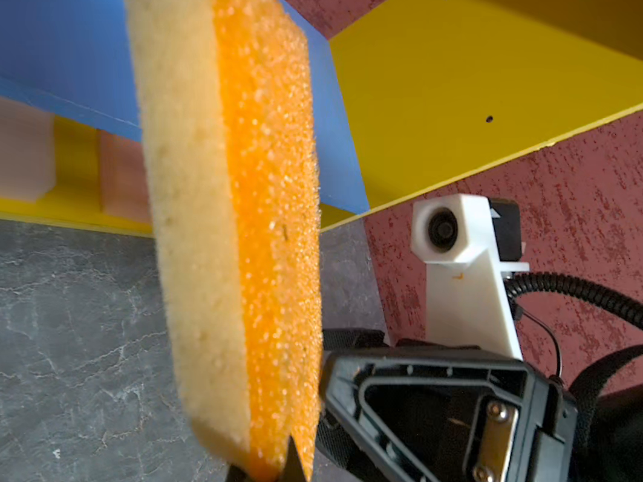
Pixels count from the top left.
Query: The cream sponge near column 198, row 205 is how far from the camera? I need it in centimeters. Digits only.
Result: 6.5
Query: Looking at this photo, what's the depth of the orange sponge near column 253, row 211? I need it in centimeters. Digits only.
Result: 6.8
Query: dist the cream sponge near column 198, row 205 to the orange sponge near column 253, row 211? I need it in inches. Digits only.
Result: 0.4
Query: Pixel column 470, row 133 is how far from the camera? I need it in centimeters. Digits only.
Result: 39.2
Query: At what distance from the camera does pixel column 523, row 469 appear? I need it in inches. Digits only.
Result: 6.4
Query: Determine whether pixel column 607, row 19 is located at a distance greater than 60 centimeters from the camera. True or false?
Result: False.
